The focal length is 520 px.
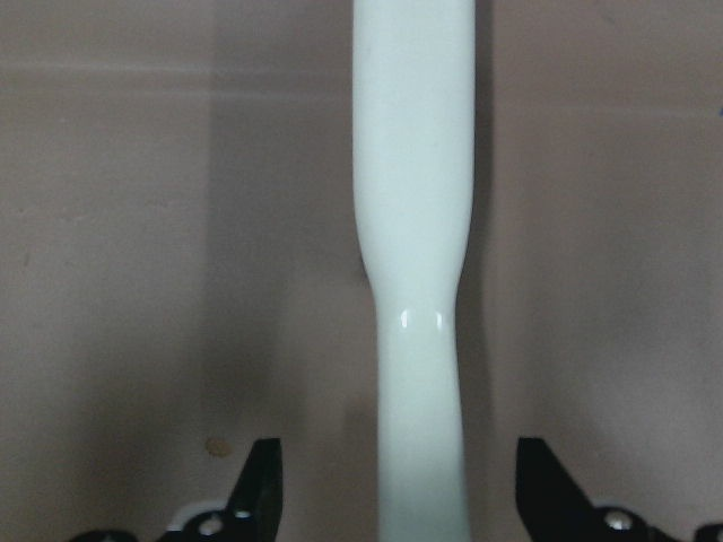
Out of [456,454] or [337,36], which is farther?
[337,36]

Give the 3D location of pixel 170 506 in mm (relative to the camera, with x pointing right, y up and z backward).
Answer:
(-77, -92, -206)

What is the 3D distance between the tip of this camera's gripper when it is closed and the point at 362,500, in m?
0.061

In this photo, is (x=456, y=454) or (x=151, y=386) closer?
(x=456, y=454)

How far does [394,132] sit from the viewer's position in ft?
0.533

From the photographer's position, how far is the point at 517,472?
15.1cm

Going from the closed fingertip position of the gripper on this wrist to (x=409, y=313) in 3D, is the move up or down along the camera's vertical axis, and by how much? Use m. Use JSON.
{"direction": "up", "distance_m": 0.045}

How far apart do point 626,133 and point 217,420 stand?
20.9 centimetres

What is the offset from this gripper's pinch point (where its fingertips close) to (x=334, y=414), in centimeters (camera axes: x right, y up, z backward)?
(-2.4, 0.0, -5.1)

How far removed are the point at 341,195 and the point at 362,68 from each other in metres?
0.061

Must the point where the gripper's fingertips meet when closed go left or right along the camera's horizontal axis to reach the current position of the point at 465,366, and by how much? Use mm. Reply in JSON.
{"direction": "right", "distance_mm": 29}

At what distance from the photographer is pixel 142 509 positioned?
0.674ft

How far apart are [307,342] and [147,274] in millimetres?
70

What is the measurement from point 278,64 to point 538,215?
12.6 cm

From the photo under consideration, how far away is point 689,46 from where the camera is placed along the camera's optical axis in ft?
0.750

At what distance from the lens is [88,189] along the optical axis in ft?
0.701

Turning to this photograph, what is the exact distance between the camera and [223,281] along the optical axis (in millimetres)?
213

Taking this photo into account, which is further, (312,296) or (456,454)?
(312,296)

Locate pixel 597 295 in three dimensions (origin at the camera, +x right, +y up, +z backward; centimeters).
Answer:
(9.7, -0.9, -21.9)

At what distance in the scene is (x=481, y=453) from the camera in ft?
0.698

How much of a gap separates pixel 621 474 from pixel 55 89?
28.2cm

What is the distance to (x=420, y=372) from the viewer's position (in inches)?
6.10

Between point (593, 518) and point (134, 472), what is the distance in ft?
0.561

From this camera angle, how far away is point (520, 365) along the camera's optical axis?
0.216m

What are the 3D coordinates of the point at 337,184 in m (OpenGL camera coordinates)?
(-0.011, 0.037, -0.218)
